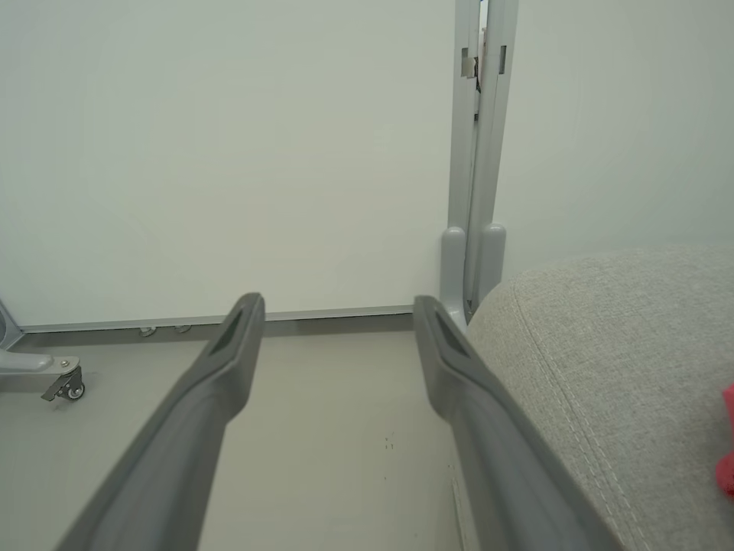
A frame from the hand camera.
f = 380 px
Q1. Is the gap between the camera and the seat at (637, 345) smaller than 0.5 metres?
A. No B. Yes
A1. B. Yes

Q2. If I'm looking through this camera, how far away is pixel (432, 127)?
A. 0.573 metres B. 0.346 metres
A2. A. 0.573 metres

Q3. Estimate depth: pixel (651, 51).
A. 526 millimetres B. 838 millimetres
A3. A. 526 millimetres

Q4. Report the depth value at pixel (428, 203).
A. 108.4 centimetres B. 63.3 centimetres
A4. B. 63.3 centimetres

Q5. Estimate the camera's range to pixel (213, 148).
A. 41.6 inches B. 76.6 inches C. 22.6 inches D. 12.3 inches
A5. C. 22.6 inches

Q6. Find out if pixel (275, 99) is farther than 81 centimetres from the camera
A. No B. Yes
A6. A. No

